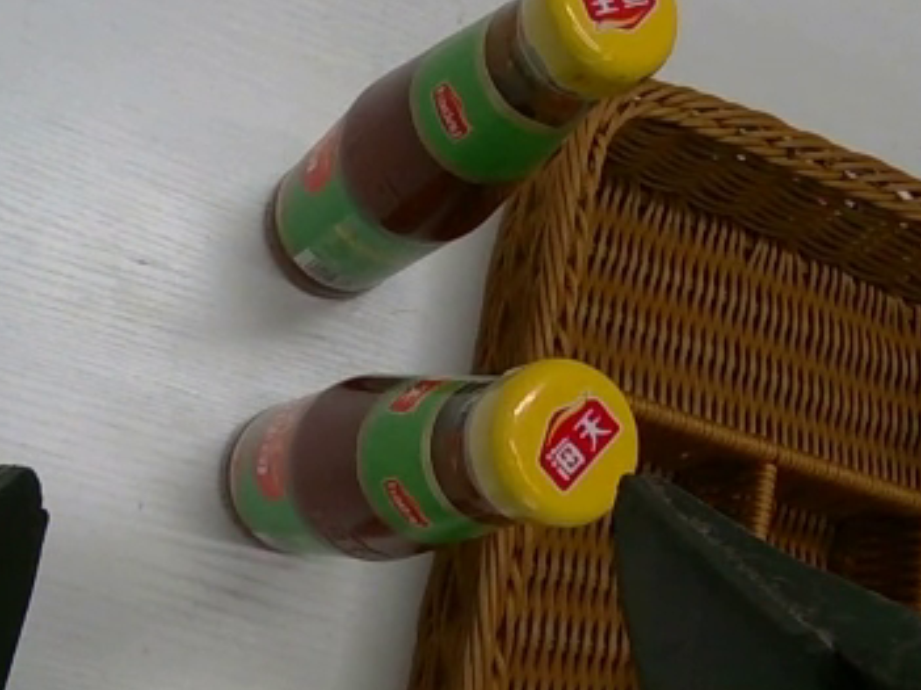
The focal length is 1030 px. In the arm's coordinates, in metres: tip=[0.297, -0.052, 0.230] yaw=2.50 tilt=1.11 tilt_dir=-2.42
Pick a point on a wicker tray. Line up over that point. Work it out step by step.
Wicker tray: at (846, 355)
Going straight down, the gripper lands at: (99, 537)
Error right in the picture ≈ 0.325 m
Error up in the picture ≈ 0.087 m
Picture right, in the arm's axes = (cos(yaw), sin(yaw)) = (cos(2.50), sin(2.50)) = (-0.801, 0.598)
Picture up, in the arm's axes = (-sin(yaw), cos(yaw)) = (-0.598, -0.801)
Move = error right × picture right + error up × picture up = 0.325 × (-0.801, 0.598) + 0.087 × (-0.598, -0.801) = (-0.312, 0.125) m
Target = tip + move = (0.297, -0.052) + (-0.312, 0.125) = (-0.015, 0.073) m
Length of the move = √((-0.312)² + 0.125²) = 0.336 m
Lined up already (within 0.02 m)? 0.336 ≥ 0.02, so no
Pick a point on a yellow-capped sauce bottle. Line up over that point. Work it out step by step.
Yellow-capped sauce bottle: at (439, 140)
Going straight down, the gripper lands at: (99, 537)
Error right in the picture ≈ 0.061 m
Error up in the picture ≈ 0.098 m
Picture right, in the arm's axes = (cos(yaw), sin(yaw)) = (cos(2.50), sin(2.50)) = (-0.801, 0.598)
Picture up, in the arm's axes = (-sin(yaw), cos(yaw)) = (-0.598, -0.801)
Move = error right × picture right + error up × picture up = 0.061 × (-0.801, 0.598) + 0.098 × (-0.598, -0.801) = (-0.107, -0.042) m
Target = tip + move = (0.297, -0.052) + (-0.107, -0.042) = (0.190, -0.094) m
Length of the move = √((-0.107)² + (-0.042)²) = 0.115 m
Lined up already (within 0.02 m)? 0.115 ≥ 0.02, so no
